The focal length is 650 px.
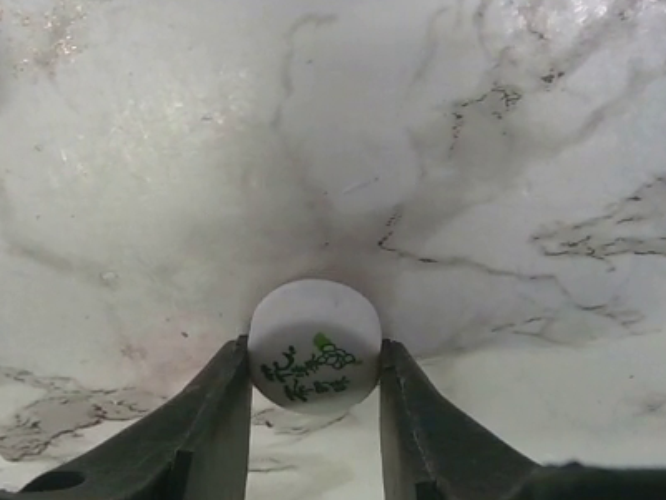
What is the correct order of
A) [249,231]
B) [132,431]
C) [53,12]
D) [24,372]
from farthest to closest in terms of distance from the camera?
[24,372] → [249,231] → [53,12] → [132,431]

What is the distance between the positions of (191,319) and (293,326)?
3.2 cm

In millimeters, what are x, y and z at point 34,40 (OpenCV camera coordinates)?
(-54, -38, 120)

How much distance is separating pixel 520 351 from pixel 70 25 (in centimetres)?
11.6

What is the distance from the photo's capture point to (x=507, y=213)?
0.432 ft

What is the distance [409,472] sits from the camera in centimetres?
7.7

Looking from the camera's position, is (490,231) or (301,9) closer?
(301,9)

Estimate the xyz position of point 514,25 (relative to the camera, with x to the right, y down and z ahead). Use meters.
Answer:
(0.031, -0.038, 0.112)

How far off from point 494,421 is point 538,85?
0.09 meters

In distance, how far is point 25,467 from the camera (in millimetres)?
188

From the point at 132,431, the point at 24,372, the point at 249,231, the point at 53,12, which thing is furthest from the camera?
the point at 24,372

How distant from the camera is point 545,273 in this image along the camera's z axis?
139mm

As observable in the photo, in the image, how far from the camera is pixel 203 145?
0.13 metres

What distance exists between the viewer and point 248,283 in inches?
5.74

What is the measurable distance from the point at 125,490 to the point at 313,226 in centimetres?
7.6

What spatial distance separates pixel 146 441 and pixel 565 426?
114 millimetres

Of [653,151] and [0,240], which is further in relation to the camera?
[0,240]

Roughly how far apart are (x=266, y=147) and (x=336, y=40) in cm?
2.5

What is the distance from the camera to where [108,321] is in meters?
0.15

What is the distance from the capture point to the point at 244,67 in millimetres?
120

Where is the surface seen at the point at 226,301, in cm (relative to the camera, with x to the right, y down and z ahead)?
(-2.4, 1.2, 14.9)

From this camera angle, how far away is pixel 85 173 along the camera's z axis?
13.4 cm
